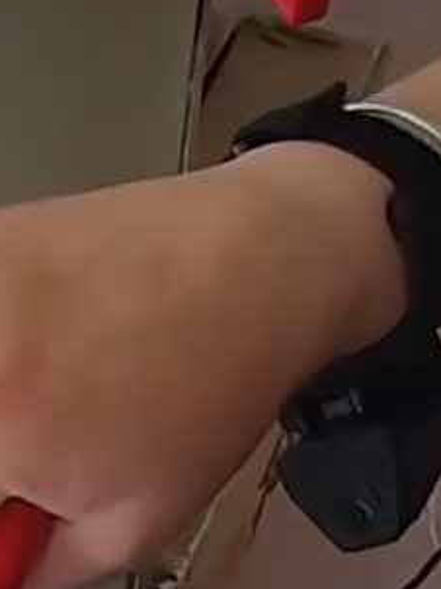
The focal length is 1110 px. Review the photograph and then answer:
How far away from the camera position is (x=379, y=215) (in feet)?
0.814

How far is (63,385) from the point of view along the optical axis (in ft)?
0.646

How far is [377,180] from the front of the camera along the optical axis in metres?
0.252

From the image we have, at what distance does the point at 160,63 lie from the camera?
53.8 centimetres

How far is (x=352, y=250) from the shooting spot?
24.3 cm

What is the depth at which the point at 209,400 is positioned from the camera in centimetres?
21.2

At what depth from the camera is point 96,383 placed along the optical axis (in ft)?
0.654

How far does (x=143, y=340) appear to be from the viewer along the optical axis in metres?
0.206

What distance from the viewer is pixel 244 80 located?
1.076m

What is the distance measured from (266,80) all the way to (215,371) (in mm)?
909

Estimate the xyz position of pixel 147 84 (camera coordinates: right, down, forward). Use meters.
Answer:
(-0.036, -0.103, 0.538)

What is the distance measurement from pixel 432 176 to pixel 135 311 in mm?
89

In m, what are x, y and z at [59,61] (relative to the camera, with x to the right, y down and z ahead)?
(-0.077, -0.111, 0.519)

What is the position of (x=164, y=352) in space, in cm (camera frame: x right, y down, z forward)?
(-1.0, 1.1, 20.7)
